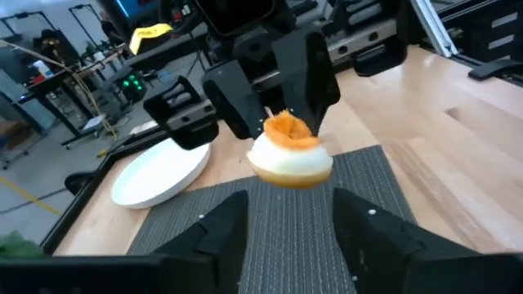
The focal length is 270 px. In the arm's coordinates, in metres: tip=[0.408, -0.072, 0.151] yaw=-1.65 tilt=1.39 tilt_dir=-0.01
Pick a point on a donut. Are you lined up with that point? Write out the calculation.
Donut: at (290, 159)
Where the gripper would land if it went straight down: (288, 196)
Error right in the image ≈ 0.006 m
Error up in the image ≈ 0.002 m
Image right, in the arm's axes = (cos(yaw), sin(yaw)) = (cos(-1.65), sin(-1.65)) = (-0.079, -0.997)
Image up, in the arm's axes = (-sin(yaw), cos(yaw)) = (0.997, -0.079)
Move = error right × image right + error up × image up = 0.006 × (-0.079, -0.997) + 0.002 × (0.997, -0.079) = (0.002, -0.006) m
Goal = tip + move = (0.408, -0.072) + (0.002, -0.006) = (0.410, -0.078) m
Distance to move = √(0.002² + (-0.006)²) = 0.006 m
Lined up (within 0.02 m)? 0.006 < 0.02, so yes
